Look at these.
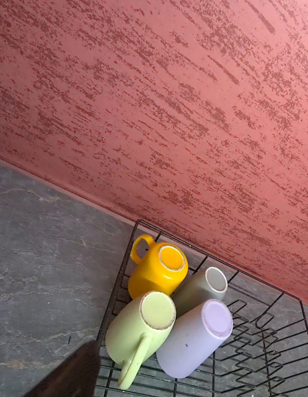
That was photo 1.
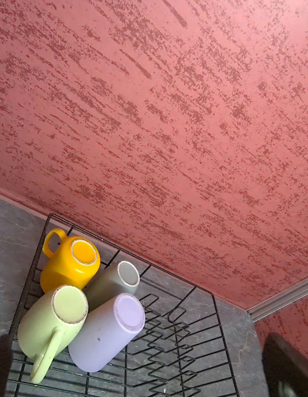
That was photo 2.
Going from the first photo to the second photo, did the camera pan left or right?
Right
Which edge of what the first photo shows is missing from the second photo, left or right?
Left
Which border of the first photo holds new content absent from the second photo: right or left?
Left
